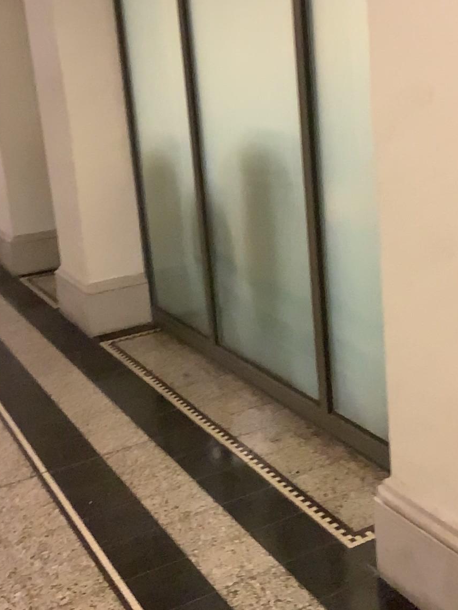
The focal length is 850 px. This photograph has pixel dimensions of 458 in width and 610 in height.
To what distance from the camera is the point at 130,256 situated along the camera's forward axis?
188 inches

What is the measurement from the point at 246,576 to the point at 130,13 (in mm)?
3003

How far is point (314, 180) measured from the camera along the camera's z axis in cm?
300

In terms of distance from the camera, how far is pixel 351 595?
234cm

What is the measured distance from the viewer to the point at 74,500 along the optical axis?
299cm

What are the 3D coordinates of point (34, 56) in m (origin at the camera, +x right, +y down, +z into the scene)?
(-1.00, -1.28, 4.36)

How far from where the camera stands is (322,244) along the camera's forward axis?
304 cm

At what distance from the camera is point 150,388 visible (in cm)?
392

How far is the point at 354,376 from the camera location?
9.87ft

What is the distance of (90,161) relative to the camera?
4563 millimetres

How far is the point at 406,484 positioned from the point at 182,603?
27.0 inches

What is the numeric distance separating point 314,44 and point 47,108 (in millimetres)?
2049

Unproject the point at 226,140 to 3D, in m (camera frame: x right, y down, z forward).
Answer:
(-0.01, -0.70, 3.57)

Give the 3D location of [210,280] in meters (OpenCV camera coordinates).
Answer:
(-0.09, -0.12, 4.06)

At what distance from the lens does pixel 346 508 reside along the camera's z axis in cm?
276

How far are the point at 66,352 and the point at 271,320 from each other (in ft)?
4.58
